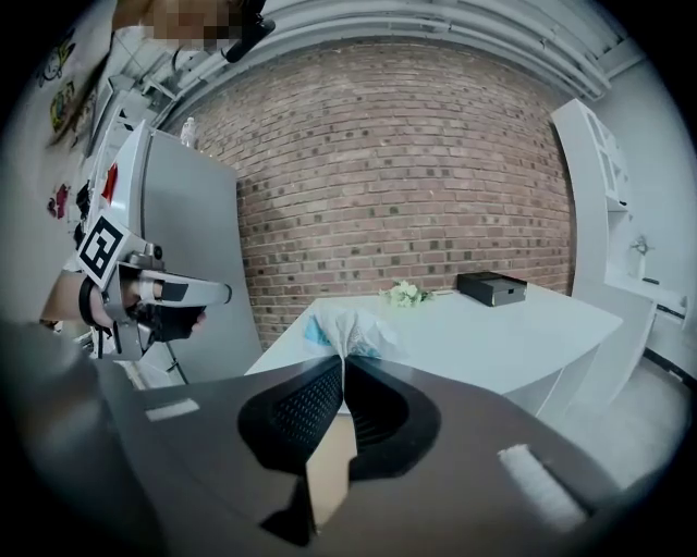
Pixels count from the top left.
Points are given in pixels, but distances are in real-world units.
Q: Checking: how far is the spot at pixel <394, 270> from the spot at pixel <308, 265>?
A: about 43 cm
Q: Can the camera see the black box right now? Answer yes or no.
A: yes
Q: brick wall visible? Answer yes or no.
A: yes
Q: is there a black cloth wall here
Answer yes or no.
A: no
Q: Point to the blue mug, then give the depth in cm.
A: not found
Q: Determine whether the spot at pixel <219, 231> or the spot at pixel <274, 243> is closer to the camera.
A: the spot at pixel <219, 231>
